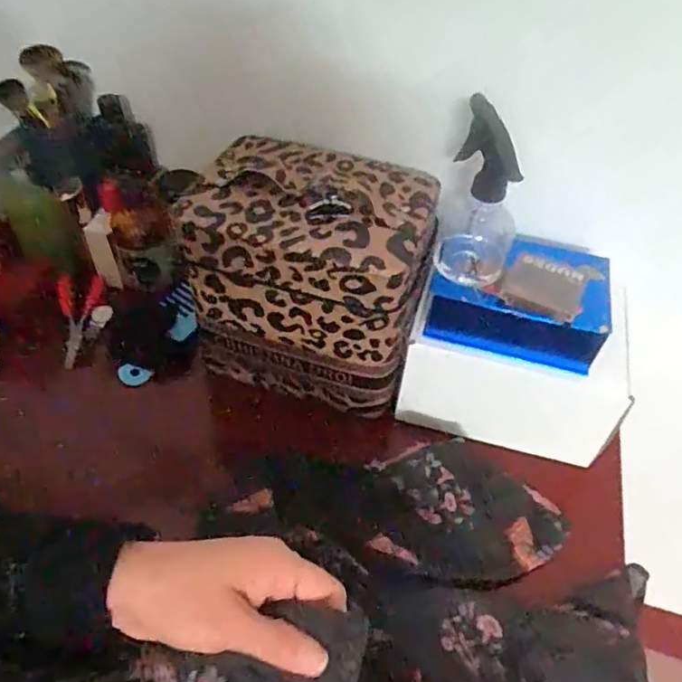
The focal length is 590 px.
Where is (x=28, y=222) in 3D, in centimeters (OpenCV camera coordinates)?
(-39.7, -15.0, 75.1)

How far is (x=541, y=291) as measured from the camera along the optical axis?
0.56 meters

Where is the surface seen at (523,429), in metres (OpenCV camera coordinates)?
(0.203, 0.098, 0.658)

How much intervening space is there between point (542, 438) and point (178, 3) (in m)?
0.60

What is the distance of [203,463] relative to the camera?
768mm

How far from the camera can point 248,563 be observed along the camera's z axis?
0.989 feet

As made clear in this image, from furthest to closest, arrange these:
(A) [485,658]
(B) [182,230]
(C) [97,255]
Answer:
(C) [97,255] > (B) [182,230] > (A) [485,658]

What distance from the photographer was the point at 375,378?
0.65 meters

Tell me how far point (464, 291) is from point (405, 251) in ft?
0.27

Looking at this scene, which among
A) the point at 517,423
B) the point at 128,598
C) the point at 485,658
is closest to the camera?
the point at 128,598

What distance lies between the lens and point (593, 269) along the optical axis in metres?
0.60

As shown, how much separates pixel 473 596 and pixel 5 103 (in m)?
0.75

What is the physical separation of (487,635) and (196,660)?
29.4cm

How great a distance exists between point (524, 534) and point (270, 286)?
360 millimetres

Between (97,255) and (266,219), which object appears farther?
(97,255)

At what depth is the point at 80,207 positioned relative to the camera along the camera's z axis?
770mm

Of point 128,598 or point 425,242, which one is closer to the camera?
point 128,598

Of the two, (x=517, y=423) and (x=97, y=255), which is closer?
(x=517, y=423)

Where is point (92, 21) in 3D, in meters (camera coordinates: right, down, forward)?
(-0.277, -0.357, 0.656)

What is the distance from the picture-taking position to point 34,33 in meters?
0.68

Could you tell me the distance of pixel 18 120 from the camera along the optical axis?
0.72m

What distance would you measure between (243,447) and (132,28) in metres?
0.51

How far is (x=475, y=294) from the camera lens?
22.61 inches
